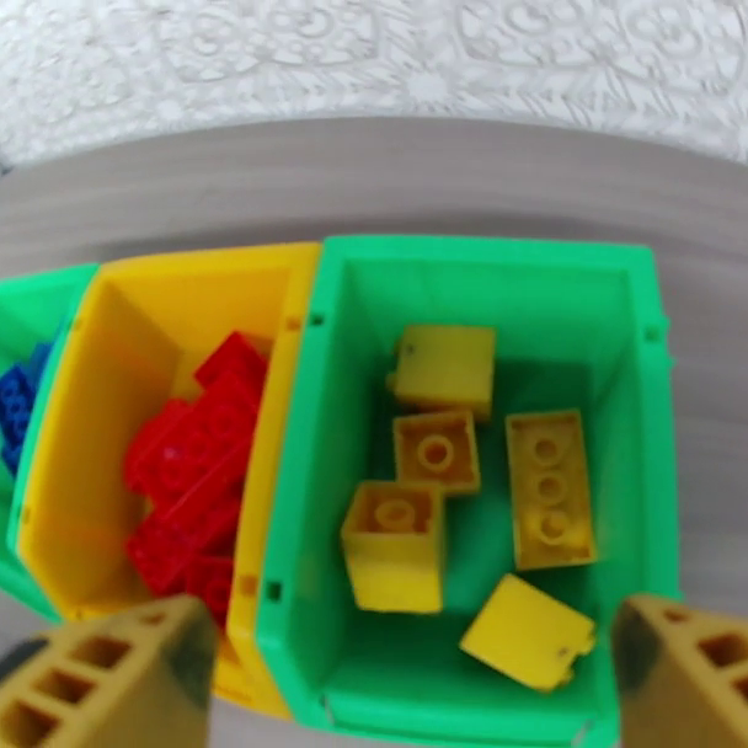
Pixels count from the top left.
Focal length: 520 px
### To tow the green bin at (575, 310) further from the centre of the photo, which side of it should the rope be tied to, left or right?
Right.

### In normalised coordinates running from -1 at the right edge to +1 at the left edge, is the green bin at (575, 310)'s horizontal coordinate positive or negative?
Negative.

### Suppose the planner mirrors the frame horizontally. Which side, right or left, holds the yellow bin at (154, 315)?
Right.

